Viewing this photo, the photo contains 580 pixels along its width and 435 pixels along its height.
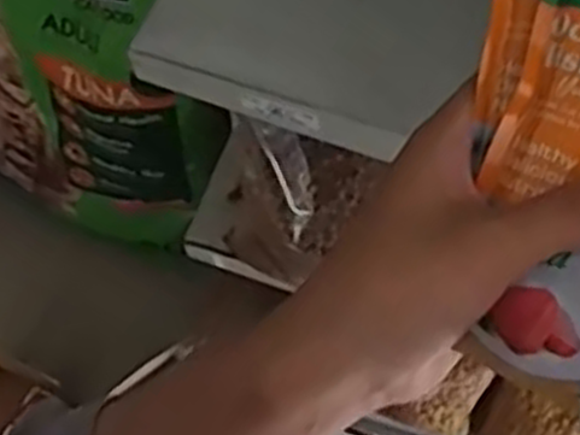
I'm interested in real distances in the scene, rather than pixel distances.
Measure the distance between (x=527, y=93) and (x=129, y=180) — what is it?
1.006 metres

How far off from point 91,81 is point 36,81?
4.30 inches

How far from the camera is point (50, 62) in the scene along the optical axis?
3.754 feet

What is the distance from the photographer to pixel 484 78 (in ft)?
0.971

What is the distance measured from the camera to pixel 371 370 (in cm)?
28.6

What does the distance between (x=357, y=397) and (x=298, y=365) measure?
0.083 feet

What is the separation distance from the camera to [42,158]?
130.9 centimetres

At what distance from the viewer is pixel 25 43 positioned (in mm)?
1153

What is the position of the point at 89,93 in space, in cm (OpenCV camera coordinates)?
(-23.2, -14.6, 113.3)

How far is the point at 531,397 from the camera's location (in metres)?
0.966

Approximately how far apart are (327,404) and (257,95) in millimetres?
308

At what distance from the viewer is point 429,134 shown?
0.970 feet

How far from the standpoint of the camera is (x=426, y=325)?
0.910ft

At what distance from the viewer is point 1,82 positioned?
4.079 ft

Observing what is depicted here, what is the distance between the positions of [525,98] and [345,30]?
383mm

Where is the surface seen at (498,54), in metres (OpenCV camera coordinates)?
(0.066, -0.051, 0.295)

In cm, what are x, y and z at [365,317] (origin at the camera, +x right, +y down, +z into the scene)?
(2.2, 2.8, 27.6)
